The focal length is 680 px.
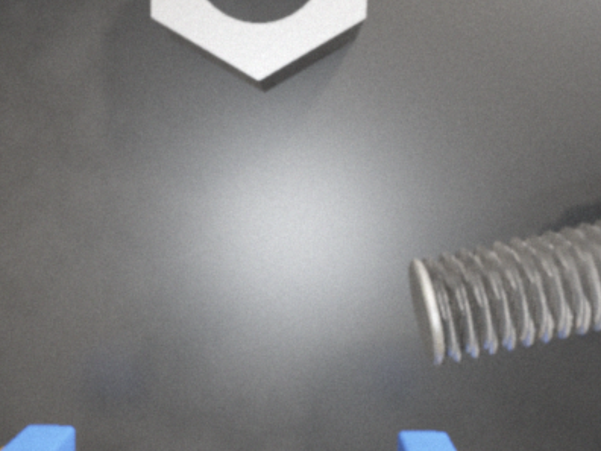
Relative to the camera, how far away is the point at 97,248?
146 millimetres

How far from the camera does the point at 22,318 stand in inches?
5.77

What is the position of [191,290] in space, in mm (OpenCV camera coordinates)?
(-23, 14, 146)

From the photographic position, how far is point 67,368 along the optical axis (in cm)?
14.7

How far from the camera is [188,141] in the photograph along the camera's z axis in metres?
0.14

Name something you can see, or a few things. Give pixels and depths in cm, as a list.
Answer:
- nut (260,44): 12.2 cm

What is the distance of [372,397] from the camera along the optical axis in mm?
148

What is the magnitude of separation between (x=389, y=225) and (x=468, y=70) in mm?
37

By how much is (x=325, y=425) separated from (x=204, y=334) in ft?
0.11

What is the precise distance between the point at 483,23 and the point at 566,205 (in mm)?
42

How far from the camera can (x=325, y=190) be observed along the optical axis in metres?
0.14

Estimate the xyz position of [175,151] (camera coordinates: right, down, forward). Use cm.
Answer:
(-2.7, -1.6, 14.4)

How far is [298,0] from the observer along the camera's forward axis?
0.14 m

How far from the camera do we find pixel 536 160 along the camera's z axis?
0.14 metres
